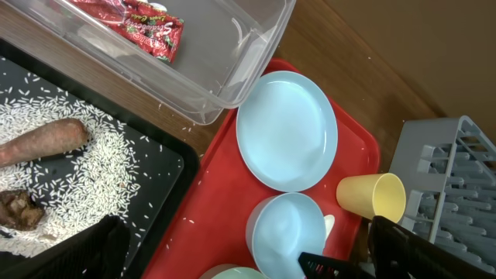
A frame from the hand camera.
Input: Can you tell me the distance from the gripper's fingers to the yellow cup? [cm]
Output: Approx. 31.9 cm.
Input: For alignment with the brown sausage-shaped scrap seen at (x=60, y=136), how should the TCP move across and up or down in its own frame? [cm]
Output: Left by 18.5 cm and down by 3.2 cm.
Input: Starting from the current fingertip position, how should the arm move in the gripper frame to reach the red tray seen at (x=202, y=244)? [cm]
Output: Left by 6.0 cm, down by 19.6 cm and forward by 16.5 cm.
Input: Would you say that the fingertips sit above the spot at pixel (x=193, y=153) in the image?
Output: No.
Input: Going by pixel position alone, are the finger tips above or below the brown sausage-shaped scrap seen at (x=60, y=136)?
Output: Below.
